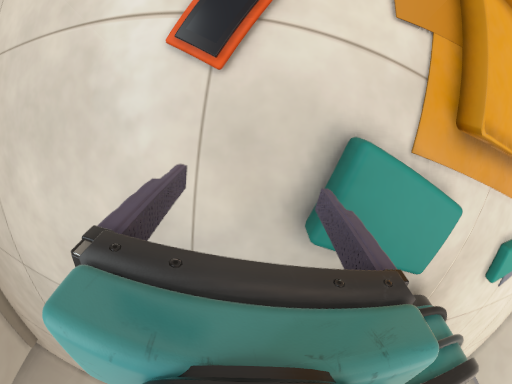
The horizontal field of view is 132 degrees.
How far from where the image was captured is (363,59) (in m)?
0.228

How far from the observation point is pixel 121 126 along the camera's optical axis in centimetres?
26.1

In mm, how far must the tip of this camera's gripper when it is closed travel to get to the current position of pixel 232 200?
102

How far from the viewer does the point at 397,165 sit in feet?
0.758

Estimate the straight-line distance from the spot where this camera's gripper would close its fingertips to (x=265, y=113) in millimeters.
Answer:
106

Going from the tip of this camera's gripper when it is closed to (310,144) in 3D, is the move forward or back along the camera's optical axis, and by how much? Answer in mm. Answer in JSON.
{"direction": "forward", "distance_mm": 66}

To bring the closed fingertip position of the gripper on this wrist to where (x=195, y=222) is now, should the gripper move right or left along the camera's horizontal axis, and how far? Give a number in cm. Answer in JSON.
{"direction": "left", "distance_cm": 8.7}

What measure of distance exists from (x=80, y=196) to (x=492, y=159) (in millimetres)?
803

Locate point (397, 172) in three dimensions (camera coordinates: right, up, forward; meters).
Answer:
(0.174, 0.024, 0.233)

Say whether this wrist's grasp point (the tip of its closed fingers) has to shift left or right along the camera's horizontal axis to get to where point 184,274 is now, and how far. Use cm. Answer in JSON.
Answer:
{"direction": "left", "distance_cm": 2.0}

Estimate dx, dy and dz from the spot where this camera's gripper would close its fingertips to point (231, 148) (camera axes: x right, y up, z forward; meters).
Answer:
(-0.029, 0.051, 0.068)

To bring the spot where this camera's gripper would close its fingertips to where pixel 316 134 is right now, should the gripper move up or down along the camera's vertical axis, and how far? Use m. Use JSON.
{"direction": "up", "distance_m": 0.069}

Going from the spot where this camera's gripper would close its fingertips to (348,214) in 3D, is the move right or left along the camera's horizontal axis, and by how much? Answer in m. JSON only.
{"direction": "right", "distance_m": 0.073}

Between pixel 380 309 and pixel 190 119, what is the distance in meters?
0.271

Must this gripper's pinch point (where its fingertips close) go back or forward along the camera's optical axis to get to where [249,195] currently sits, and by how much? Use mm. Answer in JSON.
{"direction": "forward", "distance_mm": 93}

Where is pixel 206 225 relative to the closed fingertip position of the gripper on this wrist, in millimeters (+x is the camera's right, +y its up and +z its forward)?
(-71, -54, 112)

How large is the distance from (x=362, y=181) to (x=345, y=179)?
0.021m

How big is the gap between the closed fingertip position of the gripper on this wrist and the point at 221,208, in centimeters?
11.4

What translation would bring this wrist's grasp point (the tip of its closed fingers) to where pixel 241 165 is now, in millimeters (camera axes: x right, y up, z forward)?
(-16, 30, 77)

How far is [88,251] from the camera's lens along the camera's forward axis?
6.1 centimetres
